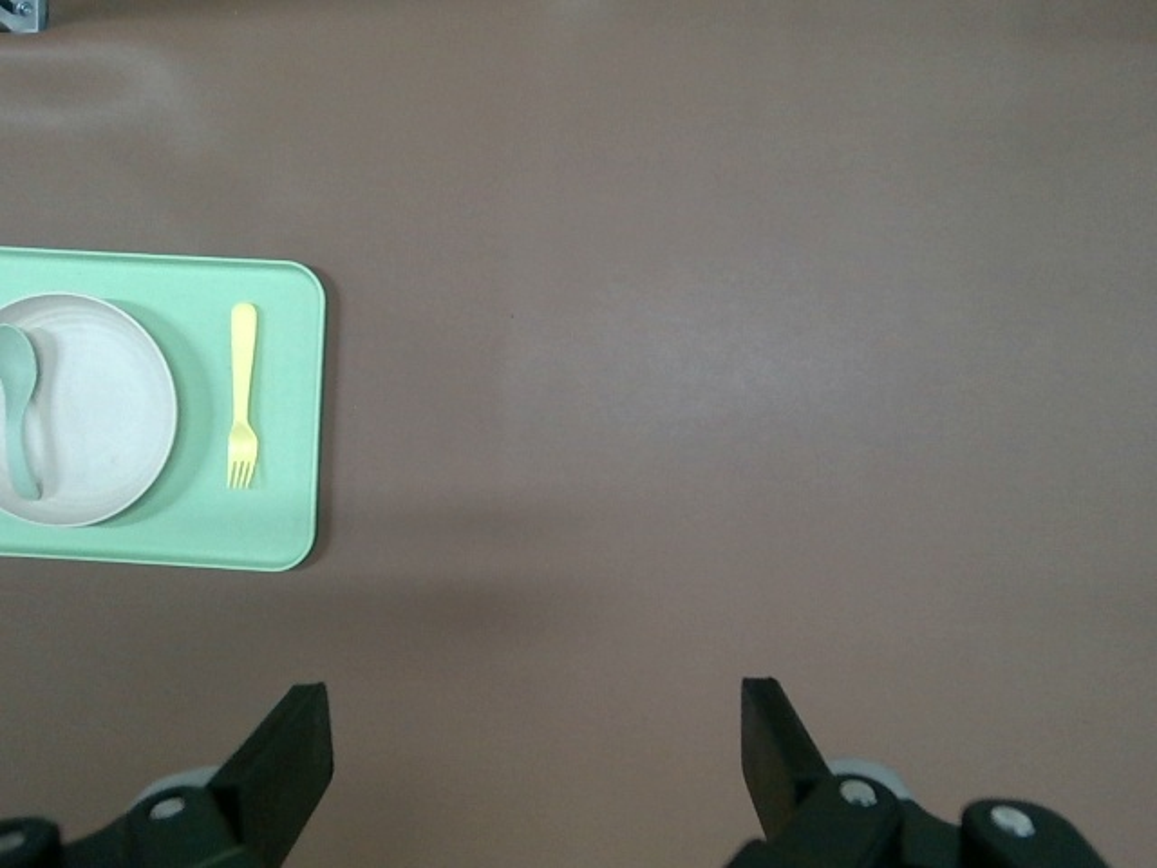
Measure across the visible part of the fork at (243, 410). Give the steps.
Physical span ~ 15.9 cm
Edge pixels: (243, 302), (243, 487)
Span in pixels = 487 - 302 = 185 px
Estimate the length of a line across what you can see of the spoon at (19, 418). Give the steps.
Physical span ~ 14.4 cm
Edge pixels: (18, 329), (20, 496)
Span in pixels = sqrt((20 - 18)**2 + (496 - 329)**2) = 167 px
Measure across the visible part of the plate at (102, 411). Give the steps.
Physical span ~ 19.5 cm
Edge pixels: (88, 297), (88, 523)
Span in pixels = 523 - 297 = 226 px
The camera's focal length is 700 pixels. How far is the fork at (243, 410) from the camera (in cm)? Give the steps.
Distance = focal length * physical span / span in pixels = 700 * 15.9 / 185 = 60.2 cm
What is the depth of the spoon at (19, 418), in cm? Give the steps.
Distance = focal length * physical span / span in pixels = 700 * 14.4 / 167 = 60.4 cm
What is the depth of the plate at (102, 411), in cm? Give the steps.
Distance = focal length * physical span / span in pixels = 700 * 19.5 / 226 = 60.4 cm
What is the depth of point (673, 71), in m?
0.591
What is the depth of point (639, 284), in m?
0.595
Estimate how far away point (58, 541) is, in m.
0.606
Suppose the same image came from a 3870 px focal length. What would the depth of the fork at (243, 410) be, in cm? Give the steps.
Distance = focal length * physical span / span in pixels = 3870 * 15.9 / 185 = 332.6 cm
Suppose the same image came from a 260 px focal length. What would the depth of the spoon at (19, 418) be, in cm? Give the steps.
Distance = focal length * physical span / span in pixels = 260 * 14.4 / 167 = 22.4 cm
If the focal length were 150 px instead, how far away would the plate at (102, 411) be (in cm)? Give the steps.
Distance = focal length * physical span / span in pixels = 150 * 19.5 / 226 = 12.9 cm
